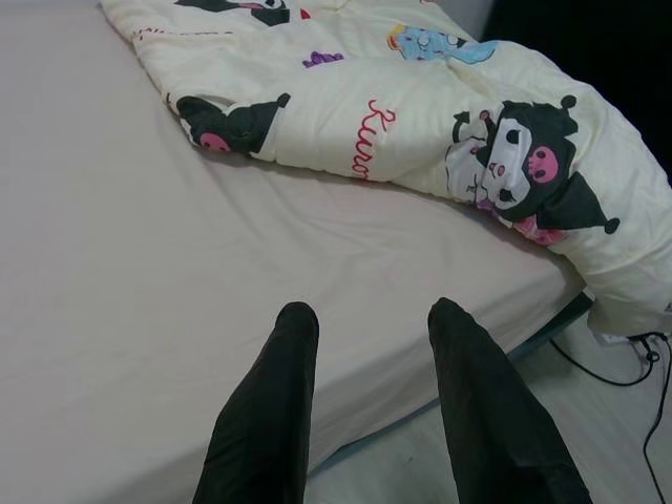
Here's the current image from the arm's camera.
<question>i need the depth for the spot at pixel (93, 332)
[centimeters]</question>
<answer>40.5 cm.</answer>
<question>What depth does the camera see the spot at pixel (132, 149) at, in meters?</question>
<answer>0.557 m.</answer>
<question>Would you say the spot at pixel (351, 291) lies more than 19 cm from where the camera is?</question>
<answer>Yes.</answer>
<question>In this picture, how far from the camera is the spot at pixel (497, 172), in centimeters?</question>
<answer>48.0 cm.</answer>
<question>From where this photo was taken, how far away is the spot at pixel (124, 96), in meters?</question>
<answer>0.624 m.</answer>
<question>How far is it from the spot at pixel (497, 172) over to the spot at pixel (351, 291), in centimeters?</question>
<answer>21.3 cm.</answer>
